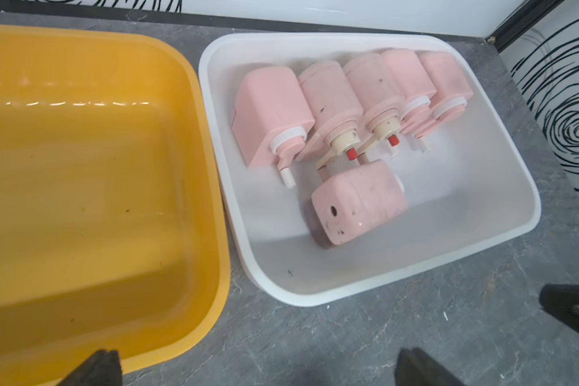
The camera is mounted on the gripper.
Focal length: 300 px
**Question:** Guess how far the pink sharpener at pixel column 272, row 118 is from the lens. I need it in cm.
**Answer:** The camera is 26.1 cm from the pink sharpener at pixel column 272, row 118.

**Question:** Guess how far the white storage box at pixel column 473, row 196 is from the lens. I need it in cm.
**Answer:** The camera is 39.1 cm from the white storage box at pixel column 473, row 196.

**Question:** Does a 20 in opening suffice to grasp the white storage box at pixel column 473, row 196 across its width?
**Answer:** Yep

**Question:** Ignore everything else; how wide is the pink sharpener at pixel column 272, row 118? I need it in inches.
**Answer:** Just about 3.0 in.

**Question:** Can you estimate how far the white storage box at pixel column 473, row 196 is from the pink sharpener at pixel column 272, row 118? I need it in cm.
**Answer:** About 30.8 cm, straight-line.

